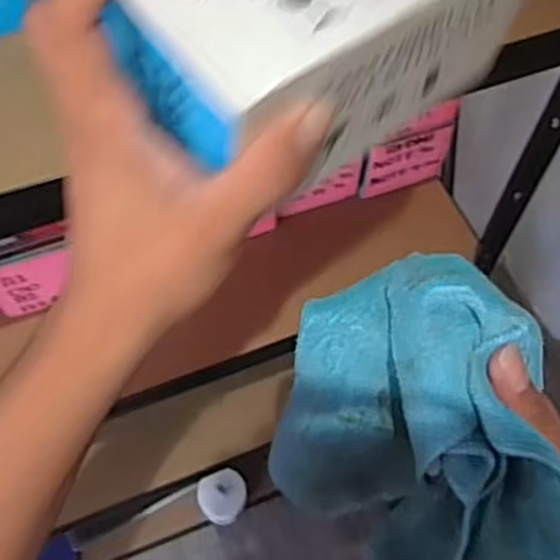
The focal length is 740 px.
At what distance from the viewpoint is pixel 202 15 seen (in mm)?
260

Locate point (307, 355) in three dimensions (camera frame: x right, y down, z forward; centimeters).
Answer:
(1.4, 3.9, 39.2)

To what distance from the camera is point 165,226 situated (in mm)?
277

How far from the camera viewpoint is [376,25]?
0.27m

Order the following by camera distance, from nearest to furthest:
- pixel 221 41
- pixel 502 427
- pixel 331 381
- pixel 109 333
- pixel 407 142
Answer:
pixel 221 41 → pixel 109 333 → pixel 502 427 → pixel 331 381 → pixel 407 142

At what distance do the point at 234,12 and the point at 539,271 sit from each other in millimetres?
1439

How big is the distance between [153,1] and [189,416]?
0.84 m

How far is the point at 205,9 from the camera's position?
26.1 cm

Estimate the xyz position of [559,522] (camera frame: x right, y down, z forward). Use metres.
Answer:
(0.116, 0.100, 0.320)

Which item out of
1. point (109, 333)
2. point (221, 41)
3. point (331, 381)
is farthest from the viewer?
point (331, 381)

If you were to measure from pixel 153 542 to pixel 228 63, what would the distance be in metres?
1.20

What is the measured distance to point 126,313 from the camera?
0.29 meters

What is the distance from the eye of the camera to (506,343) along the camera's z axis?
0.34 m

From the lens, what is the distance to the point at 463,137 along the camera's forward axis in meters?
1.15

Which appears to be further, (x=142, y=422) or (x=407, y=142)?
(x=142, y=422)

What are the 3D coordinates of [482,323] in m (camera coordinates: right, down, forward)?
(0.094, 0.020, 0.348)

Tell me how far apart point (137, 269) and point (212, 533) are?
1.23m

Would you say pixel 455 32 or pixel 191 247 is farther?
pixel 455 32

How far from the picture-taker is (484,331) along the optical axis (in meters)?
0.35

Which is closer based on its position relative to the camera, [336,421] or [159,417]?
[336,421]

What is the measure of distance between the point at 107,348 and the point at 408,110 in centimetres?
17.2

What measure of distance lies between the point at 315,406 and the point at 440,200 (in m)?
0.47

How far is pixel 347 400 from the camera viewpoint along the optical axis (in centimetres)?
39.4
